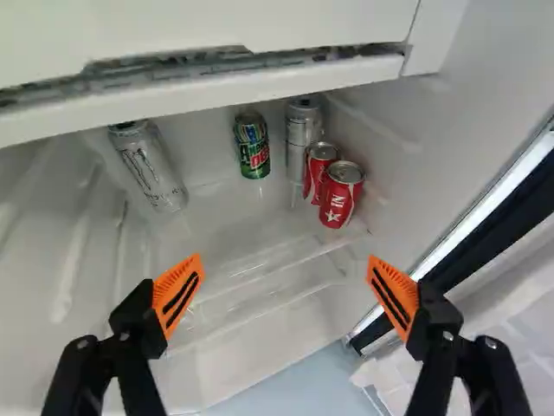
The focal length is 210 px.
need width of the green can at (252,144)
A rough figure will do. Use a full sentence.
A gripper closing on the green can at (252,144) needs an opening of about 61mm.
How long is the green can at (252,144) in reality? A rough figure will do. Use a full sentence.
Measured along its longest side, the green can at (252,144) is about 126mm.
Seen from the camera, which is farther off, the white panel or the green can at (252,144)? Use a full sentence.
Of the two, the white panel and the green can at (252,144), the farther is the green can.
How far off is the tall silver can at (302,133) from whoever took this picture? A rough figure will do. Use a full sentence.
The picture puts the tall silver can at (302,133) at a depth of 348mm.
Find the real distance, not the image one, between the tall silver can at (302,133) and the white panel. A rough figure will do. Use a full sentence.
The 3D distance between the tall silver can at (302,133) and the white panel comes to 242mm.
